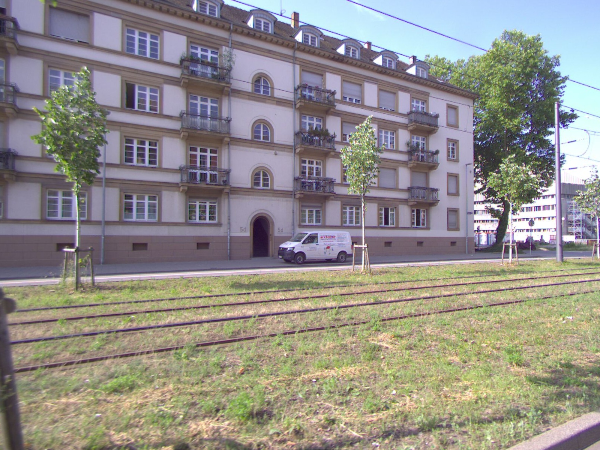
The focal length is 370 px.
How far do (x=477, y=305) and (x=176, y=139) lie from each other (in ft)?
67.8

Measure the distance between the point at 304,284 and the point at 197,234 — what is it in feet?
45.6

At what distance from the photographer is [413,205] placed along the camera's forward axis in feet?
106

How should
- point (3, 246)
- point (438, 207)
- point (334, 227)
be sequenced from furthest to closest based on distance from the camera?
point (438, 207) > point (334, 227) > point (3, 246)

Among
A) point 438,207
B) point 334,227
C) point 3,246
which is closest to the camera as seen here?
point 3,246

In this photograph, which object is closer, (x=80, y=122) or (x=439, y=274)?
(x=80, y=122)

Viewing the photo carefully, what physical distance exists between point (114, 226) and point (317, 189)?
43.1ft

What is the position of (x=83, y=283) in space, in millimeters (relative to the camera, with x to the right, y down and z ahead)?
(-6172, 1613, 10976)

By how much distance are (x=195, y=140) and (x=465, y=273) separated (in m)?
17.9

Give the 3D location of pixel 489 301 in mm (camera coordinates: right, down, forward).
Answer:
(4365, 1693, 8239)

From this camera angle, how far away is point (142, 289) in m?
10.8

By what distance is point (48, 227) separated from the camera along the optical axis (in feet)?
67.3

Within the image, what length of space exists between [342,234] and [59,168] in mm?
16224

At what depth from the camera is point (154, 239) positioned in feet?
74.5

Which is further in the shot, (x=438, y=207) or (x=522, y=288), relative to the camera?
(x=438, y=207)

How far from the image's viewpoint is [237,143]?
82.4ft

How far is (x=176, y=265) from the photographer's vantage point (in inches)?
763

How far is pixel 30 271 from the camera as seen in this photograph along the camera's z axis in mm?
16811

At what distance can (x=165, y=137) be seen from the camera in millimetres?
23161

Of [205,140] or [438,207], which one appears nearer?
[205,140]

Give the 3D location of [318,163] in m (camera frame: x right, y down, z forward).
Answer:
(1.42, -4.52, 28.14)

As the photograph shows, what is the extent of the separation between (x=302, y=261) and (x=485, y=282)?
11.6 meters

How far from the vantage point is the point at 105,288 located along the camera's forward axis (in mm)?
10873
